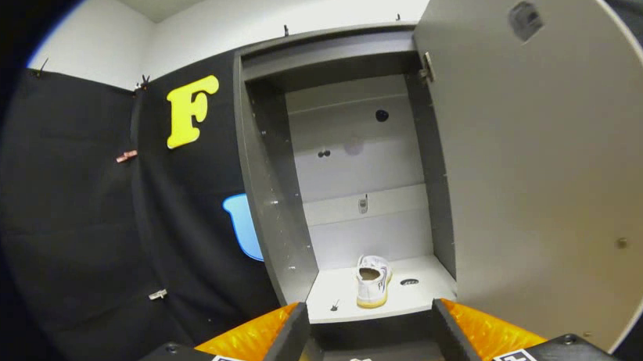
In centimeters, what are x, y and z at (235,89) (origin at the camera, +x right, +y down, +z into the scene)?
(-16.6, -19.2, 43.0)

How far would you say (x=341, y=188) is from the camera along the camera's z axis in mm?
701

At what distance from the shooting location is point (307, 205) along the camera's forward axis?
0.718m

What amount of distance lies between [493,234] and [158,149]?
3.675 ft

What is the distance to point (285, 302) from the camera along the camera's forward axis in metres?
0.431

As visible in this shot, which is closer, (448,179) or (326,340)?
(448,179)

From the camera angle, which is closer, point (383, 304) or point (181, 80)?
point (383, 304)

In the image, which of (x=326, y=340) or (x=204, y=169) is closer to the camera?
(x=326, y=340)

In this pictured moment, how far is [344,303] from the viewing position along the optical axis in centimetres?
48.8

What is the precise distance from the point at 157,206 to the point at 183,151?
0.905 feet

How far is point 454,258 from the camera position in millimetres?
468

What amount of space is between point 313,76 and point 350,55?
0.140 metres

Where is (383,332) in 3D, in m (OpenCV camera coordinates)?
(0.146, 0.465, 0.556)

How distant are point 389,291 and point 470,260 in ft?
0.760

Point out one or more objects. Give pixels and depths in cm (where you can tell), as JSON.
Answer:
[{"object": "cabinet", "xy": [270, 218], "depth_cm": 47.0}, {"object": "door", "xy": [551, 163]}]

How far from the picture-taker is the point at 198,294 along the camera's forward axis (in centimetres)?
89.8

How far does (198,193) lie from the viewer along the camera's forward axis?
880 mm

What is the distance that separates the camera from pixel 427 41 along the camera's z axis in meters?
0.353
